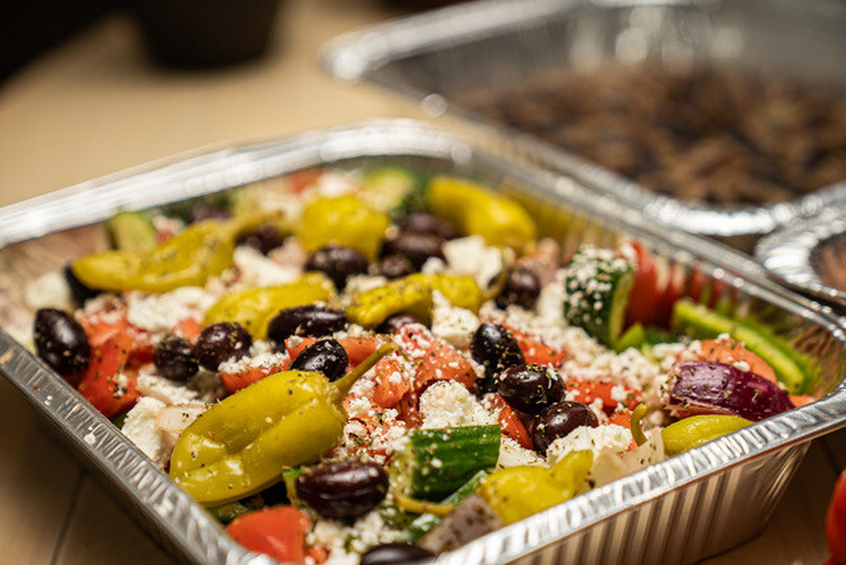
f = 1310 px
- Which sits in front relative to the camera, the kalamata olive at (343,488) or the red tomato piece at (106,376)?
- The kalamata olive
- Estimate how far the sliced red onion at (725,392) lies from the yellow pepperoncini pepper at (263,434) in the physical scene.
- About 138 mm
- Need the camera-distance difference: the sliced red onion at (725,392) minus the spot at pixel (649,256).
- About -77 mm
